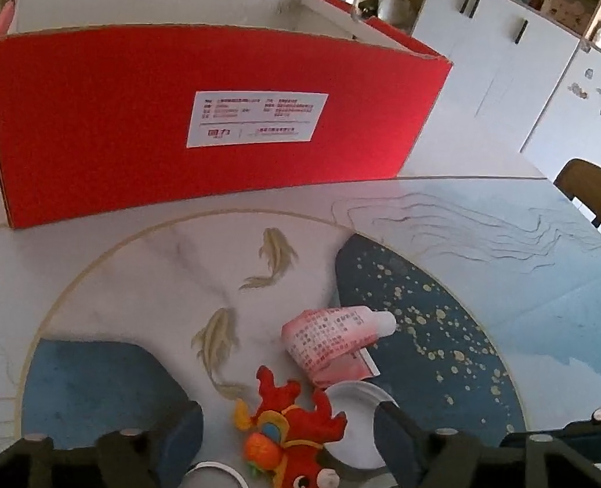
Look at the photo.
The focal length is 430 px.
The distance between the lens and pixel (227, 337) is 19 cm.
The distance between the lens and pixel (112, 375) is 16 cm.
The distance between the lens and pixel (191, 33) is 17 cm.
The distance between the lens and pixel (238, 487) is 14 cm.
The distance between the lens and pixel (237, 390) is 17 cm.
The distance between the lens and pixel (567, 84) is 163 cm.
